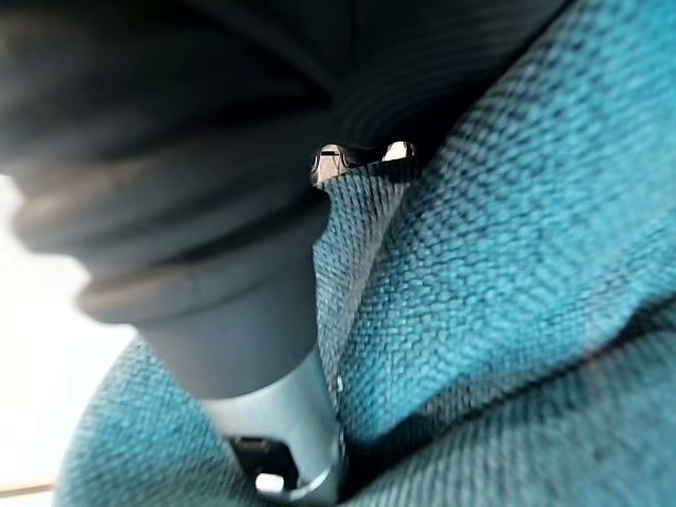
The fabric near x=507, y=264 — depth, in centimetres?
About 6.4 cm from the camera.

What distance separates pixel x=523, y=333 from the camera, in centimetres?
I'd say 6.8 cm.

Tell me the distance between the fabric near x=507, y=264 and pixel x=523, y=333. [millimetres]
That's roughly 16 mm.

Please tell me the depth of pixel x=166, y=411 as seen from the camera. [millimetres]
76 mm.

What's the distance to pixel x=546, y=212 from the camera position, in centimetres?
About 6.2 cm from the camera.

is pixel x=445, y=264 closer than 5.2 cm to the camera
no

